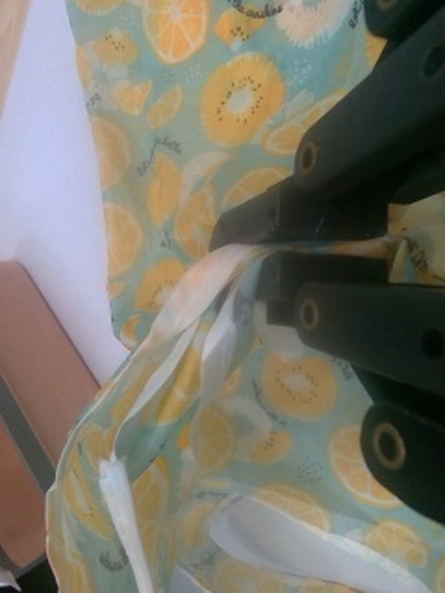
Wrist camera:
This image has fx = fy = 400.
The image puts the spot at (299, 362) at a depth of 0.229 metres.
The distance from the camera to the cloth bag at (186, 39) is 0.222 metres.
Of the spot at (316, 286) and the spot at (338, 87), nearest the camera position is the spot at (316, 286).
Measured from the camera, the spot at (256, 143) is 0.198 metres away.
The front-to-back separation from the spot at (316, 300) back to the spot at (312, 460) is 0.164 metres.
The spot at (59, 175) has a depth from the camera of 0.328 metres.
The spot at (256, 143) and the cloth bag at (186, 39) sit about 0.080 metres from each other.
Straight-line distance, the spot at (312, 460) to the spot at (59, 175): 0.284 metres.
